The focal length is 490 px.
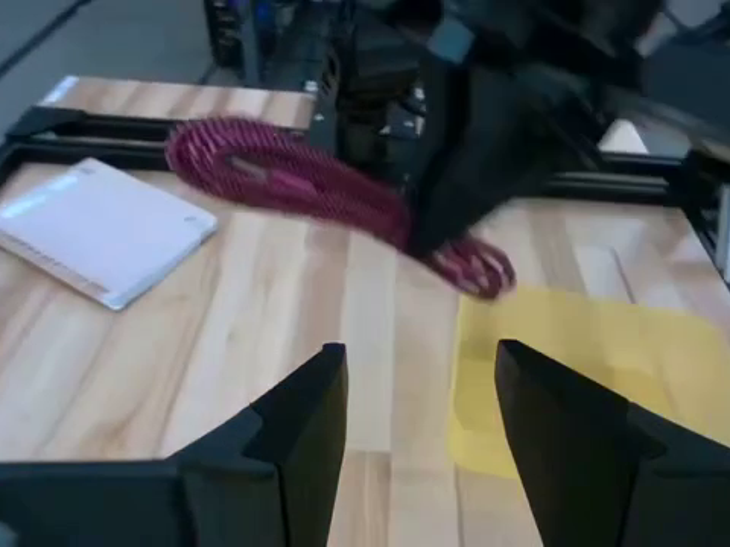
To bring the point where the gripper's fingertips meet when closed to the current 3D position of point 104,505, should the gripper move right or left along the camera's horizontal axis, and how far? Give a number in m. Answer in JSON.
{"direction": "left", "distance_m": 0.032}

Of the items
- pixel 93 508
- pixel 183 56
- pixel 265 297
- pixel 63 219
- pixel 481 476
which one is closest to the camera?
pixel 93 508

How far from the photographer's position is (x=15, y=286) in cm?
42.3

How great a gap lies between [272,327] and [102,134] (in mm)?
336

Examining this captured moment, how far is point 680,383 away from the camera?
0.38m

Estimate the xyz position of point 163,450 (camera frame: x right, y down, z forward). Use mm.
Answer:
(-136, 120, 334)

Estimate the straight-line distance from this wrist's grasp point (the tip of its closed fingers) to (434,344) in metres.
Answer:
0.30

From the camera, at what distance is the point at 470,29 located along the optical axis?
183mm

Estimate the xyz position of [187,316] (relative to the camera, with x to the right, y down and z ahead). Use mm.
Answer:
(-147, 36, 411)

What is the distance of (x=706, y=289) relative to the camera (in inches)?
18.11

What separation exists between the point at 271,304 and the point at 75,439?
170 millimetres

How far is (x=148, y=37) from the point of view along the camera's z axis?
263.9cm

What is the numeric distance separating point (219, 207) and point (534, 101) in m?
0.40

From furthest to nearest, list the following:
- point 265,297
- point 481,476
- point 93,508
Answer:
point 265,297
point 481,476
point 93,508

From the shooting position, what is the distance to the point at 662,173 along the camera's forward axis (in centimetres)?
55.0

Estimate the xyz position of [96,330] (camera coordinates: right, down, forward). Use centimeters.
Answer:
(-21.5, 4.6, 39.7)

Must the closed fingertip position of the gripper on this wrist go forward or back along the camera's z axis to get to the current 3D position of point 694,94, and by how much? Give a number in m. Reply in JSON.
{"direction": "forward", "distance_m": 0.019}

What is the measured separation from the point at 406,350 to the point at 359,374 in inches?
1.76

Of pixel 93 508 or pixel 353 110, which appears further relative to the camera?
pixel 353 110

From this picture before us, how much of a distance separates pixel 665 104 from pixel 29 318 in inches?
17.84

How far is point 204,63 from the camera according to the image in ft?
8.10

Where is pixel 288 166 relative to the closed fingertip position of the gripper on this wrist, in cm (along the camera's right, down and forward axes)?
(-3.9, -5.7, 6.3)

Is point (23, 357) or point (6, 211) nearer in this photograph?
point (23, 357)

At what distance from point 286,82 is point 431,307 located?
177.9 cm

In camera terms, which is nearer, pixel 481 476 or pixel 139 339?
pixel 481 476

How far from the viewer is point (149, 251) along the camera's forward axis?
1.455ft

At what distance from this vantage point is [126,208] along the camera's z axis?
1.571 ft
